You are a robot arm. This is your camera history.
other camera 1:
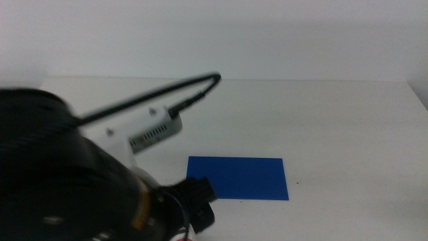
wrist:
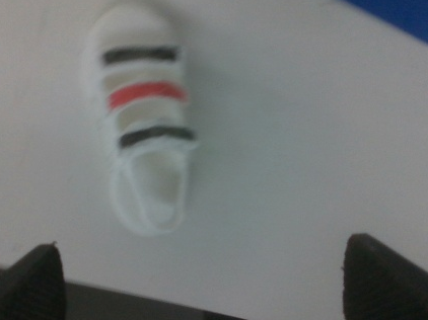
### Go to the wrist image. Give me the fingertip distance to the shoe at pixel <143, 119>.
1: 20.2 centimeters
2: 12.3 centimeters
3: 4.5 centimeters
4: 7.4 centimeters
2

